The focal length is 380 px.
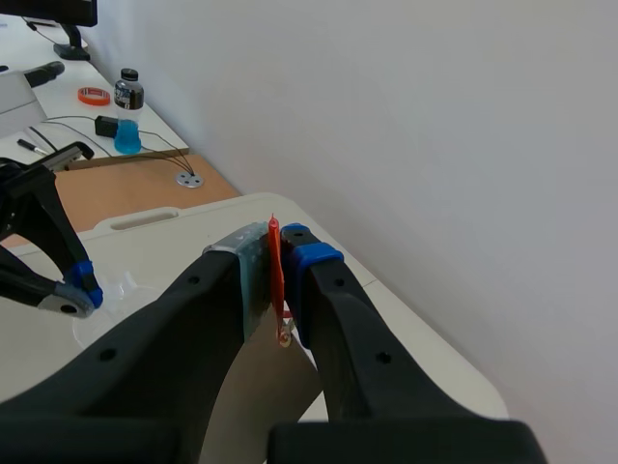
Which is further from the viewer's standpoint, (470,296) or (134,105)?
(134,105)

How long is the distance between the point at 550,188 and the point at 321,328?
1.909ft

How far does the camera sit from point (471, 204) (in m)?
0.637

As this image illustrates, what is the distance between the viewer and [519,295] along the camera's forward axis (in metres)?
0.621

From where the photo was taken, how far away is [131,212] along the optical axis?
88.6 centimetres

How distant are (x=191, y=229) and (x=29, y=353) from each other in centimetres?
26.7

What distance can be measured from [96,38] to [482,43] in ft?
4.837

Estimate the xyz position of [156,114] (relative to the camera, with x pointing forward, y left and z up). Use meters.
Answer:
(1.247, 0.524, 0.383)

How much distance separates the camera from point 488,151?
1.956 ft

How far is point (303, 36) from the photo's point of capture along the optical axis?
2.547 feet

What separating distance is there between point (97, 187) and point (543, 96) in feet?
3.073

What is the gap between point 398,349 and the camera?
0.222ft

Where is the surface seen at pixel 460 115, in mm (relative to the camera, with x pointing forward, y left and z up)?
(610, -236, 185)

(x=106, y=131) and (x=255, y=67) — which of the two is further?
(x=106, y=131)

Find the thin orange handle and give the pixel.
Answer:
(275, 261)

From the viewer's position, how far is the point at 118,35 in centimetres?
131.1

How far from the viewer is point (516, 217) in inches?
23.40

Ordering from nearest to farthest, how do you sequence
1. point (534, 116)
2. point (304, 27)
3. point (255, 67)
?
1. point (534, 116)
2. point (304, 27)
3. point (255, 67)
